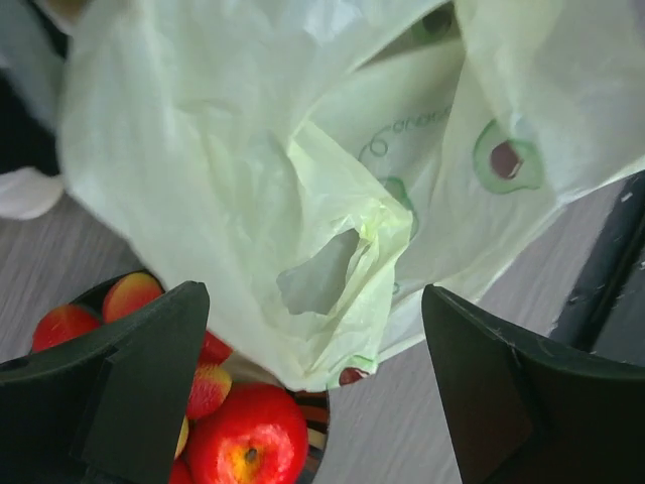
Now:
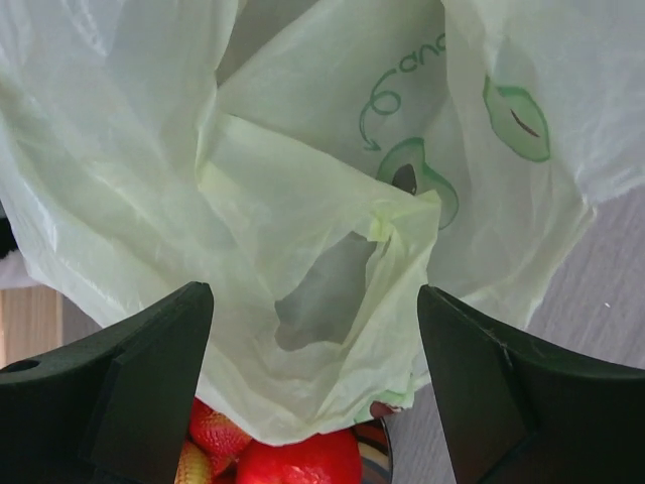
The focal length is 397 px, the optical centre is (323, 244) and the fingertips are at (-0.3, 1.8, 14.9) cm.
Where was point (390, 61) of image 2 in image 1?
[391, 120]
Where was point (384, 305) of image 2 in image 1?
[369, 286]
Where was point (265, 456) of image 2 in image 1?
[241, 414]
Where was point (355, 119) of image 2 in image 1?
[357, 152]
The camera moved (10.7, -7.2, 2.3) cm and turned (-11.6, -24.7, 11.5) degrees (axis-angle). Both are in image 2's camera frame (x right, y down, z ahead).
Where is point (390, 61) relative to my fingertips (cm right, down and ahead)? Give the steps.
In image 1: (391, 120)
Lens distortion: small
Without the rotation = (391, 120) rotated by (11.6, 24.7, -11.5) degrees = (567, -46)
Parallax in x = 567 - 390 = 177 px
Pixels from centre = 567 - 323 = 244 px
Depth = (focal length * move right - pixels from centre * move ahead) / parallax = (397 * 10.7 - 244 * 2.3) / 177 = (4247.9 - 561.2) / 177 = 3686.7 / 177 = 20.8 cm
Right of the camera = (x - centre x) * depth / focal length = (390 - 323) * 20.8 / 397 = 3.5 cm
Down from the camera = (y - centre y) * depth / focal length = (61 - 244) * 20.8 / 397 = -9.6 cm
From the fingertips = (right, down, depth) - fingertips = (3.5, -9.6, 20.8) - (-0.3, 1.8, 14.9) = (3.8, -11.4, 5.9) cm
Would closing now pinch that exact spot? no
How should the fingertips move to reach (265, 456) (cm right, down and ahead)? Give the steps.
In image 1: (241, 414)
Lens distortion: small
Without the rotation = (241, 414) rotated by (11.6, 24.7, -11.5) degrees = (441, 322)
Parallax in x = 441 - 265 = 176 px
Pixels from centre = 441 - 323 = 118 px
Depth = (focal length * move right - pixels from centre * move ahead) / parallax = (397 * 10.7 - 118 * 2.3) / 176 = (4247.9 - 271.4) / 176 = 3976.5 / 176 = 22.6 cm
Right of the camera = (x - centre x) * depth / focal length = (265 - 323) * 22.6 / 397 = -3.3 cm
Down from the camera = (y - centre y) * depth / focal length = (456 - 244) * 22.6 / 397 = 12.1 cm
From the fingertips = (right, down, depth) - fingertips = (-3.3, 12.1, 22.6) - (-0.3, 1.8, 14.9) = (-3.0, 10.3, 7.7) cm
Would closing now pinch that exact spot? no
